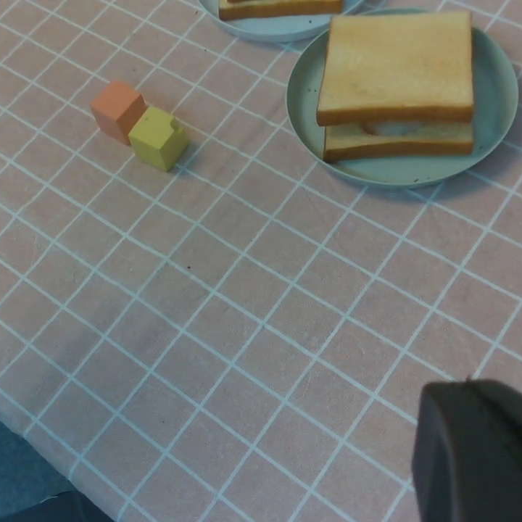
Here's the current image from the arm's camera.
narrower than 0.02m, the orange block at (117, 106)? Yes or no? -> no
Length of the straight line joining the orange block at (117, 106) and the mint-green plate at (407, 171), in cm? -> 25.3
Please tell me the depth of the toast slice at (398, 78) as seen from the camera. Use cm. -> 53.2
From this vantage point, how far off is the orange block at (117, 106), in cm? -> 57.4
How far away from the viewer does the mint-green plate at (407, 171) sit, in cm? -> 54.6
